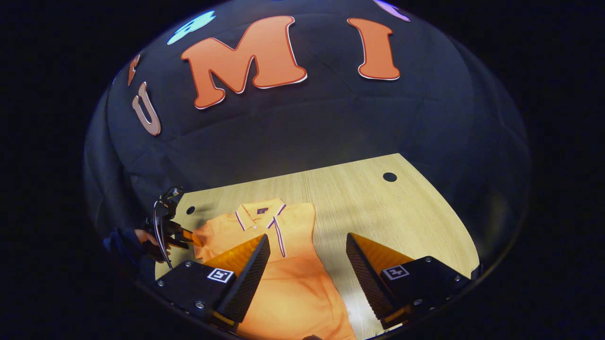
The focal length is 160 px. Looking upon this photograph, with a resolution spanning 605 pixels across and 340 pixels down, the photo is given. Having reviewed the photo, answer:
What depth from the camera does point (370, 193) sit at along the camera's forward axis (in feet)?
1.442

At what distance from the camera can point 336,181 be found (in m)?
0.518

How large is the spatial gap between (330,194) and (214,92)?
1.644ft

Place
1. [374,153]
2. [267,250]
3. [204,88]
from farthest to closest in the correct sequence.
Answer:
[374,153] → [204,88] → [267,250]

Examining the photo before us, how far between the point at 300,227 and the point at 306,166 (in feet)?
0.930

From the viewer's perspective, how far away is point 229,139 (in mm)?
452

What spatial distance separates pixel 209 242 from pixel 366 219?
1.540 feet

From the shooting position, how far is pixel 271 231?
38.2 cm

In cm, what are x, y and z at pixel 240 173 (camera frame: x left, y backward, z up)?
(25.1, -57.2, 0.1)

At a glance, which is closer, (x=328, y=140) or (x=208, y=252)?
(x=208, y=252)

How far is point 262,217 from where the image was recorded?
0.419 metres

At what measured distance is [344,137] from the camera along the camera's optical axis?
500mm

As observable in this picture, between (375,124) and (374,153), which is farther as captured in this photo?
(374,153)

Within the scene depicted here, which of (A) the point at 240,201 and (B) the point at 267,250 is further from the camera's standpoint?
(A) the point at 240,201

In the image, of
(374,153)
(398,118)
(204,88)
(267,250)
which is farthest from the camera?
(374,153)

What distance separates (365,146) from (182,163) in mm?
748

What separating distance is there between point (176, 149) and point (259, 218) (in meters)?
0.452

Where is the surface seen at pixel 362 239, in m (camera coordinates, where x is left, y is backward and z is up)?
(-0.055, -0.123, -0.069)

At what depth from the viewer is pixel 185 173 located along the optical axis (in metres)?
0.528

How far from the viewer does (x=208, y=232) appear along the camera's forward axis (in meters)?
0.396

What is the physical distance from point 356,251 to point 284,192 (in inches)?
16.76

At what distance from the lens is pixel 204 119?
0.381 meters

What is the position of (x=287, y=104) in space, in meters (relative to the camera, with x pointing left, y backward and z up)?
(0.047, -0.389, 0.224)
